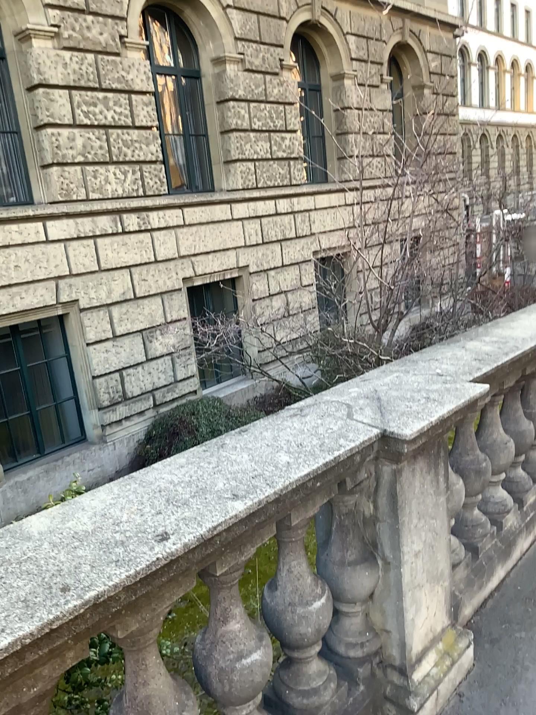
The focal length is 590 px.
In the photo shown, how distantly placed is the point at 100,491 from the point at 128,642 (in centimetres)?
31

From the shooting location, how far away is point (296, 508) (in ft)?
4.94

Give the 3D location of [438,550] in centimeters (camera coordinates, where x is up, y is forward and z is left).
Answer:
(-67, 197, -57)

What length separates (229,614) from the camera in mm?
1434

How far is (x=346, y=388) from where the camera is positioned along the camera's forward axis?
1.86 metres

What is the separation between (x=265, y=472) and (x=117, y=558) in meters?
0.40

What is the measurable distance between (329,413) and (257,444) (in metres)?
0.28

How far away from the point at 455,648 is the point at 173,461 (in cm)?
135

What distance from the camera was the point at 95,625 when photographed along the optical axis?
3.43 ft

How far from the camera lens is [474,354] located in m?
2.20

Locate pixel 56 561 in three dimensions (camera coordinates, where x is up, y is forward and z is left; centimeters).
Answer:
(-36, 100, 36)

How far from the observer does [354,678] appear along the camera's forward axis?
1796 mm

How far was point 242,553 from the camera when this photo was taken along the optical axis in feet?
4.53

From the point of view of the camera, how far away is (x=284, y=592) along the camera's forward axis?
1596 mm

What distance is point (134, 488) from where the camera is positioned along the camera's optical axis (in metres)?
1.27

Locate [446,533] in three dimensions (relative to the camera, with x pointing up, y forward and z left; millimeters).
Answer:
(-639, 2057, -625)

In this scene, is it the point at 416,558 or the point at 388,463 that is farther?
the point at 416,558

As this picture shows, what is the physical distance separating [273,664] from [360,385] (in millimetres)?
845

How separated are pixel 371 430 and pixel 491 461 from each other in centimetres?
132
